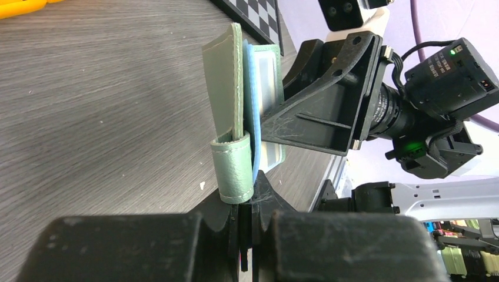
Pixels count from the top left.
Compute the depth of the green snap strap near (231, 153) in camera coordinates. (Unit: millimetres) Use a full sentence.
The distance from the camera to the green snap strap near (231, 153) comes out to 88 mm.
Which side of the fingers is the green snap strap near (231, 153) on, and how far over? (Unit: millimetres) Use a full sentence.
The lateral shift required before the jaws line up with the green snap strap near (231, 153) is 3 mm to the left.
